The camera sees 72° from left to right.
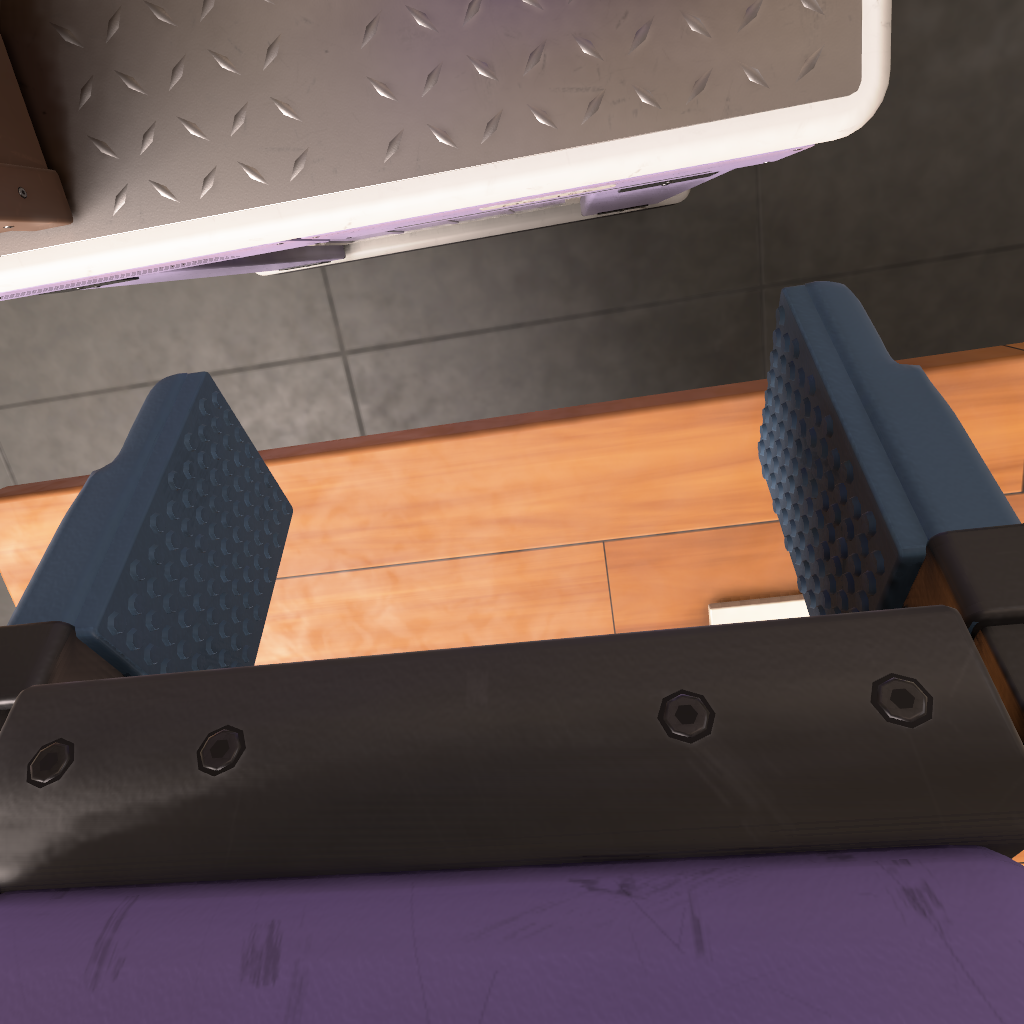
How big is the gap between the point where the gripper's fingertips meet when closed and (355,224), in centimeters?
34.2

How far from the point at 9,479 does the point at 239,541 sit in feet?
5.849

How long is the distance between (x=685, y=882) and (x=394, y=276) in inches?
54.71

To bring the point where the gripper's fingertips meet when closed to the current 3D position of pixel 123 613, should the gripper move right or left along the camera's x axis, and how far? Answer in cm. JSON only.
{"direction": "left", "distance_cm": 4.9}

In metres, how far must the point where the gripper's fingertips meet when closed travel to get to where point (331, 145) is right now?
0.343

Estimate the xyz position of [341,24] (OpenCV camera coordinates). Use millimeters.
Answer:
(-91, -260, 378)

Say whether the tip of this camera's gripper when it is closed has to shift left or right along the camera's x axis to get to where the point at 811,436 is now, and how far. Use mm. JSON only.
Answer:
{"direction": "right", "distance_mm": 45}

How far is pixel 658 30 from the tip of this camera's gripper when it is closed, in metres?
0.341

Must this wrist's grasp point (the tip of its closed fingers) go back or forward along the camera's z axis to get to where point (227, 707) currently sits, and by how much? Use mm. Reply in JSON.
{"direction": "back", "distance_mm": 60}

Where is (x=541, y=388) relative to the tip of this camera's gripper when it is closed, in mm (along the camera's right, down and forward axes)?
(60, -225, 1262)

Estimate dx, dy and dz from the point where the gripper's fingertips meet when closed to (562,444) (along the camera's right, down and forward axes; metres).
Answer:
(0.043, -0.037, 0.449)

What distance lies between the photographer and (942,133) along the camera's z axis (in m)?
1.186

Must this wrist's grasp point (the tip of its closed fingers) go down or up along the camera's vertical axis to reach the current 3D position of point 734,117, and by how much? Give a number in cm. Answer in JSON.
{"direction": "up", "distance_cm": 19.3}

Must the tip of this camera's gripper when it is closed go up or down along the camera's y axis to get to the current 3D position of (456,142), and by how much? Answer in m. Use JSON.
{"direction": "up", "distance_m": 0.187}

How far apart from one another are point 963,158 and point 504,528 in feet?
3.751

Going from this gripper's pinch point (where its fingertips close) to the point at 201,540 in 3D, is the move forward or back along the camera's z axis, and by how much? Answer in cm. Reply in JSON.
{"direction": "back", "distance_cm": 1.7}

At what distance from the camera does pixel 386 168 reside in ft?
1.316

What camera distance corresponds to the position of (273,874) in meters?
0.061

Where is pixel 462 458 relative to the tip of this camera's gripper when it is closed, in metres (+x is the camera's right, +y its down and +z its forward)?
(-0.039, -0.027, 0.460)

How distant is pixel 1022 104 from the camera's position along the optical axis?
3.813ft
